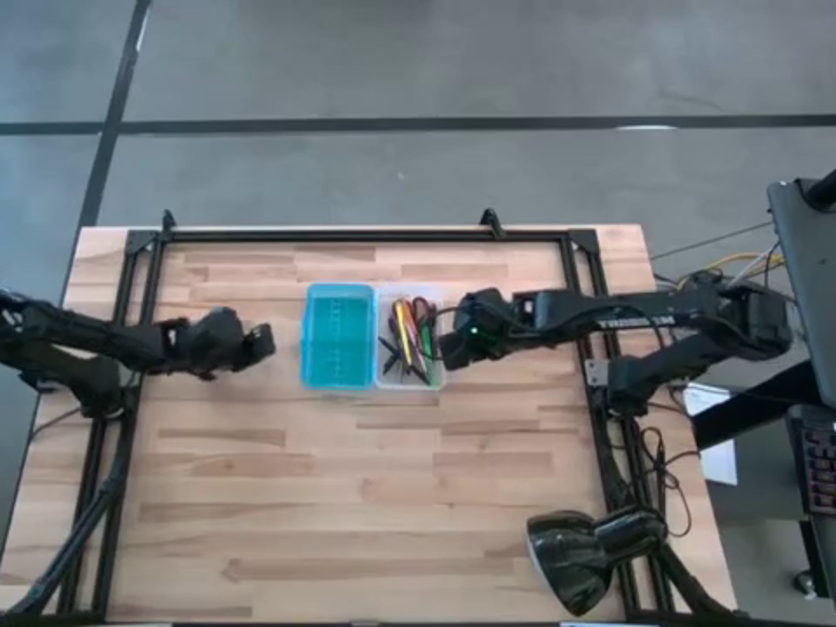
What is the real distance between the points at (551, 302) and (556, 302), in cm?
0.7
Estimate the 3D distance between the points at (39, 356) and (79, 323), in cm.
9.5
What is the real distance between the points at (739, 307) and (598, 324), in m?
0.170
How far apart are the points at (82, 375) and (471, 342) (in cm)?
63.0
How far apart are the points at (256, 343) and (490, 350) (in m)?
0.393
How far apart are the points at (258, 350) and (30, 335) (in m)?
0.352
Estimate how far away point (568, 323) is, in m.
0.754
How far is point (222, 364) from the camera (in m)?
0.944
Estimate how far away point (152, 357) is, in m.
0.834
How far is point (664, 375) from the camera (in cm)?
83.8
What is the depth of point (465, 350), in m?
0.921
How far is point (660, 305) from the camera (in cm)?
70.3
